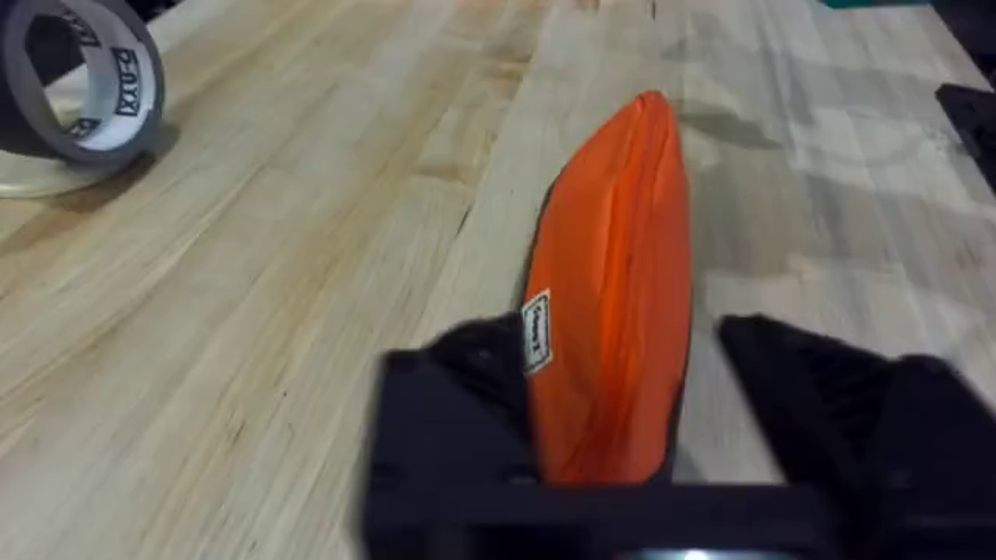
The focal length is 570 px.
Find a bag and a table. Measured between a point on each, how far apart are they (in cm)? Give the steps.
Bag: at (617, 296), depth ≈ 19.9 cm
Table: at (280, 280), depth ≈ 30.5 cm
Offset in the image plane ≈ 15.8 cm
Depth offset = 30.5 - 19.9 = 10.6 cm
Distance = √(offset in the image plane² + depth offset²) = √(15.8² + 10.6²) = 19.0 cm
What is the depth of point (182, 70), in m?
0.431
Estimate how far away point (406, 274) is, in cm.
31.8
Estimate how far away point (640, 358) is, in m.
0.190
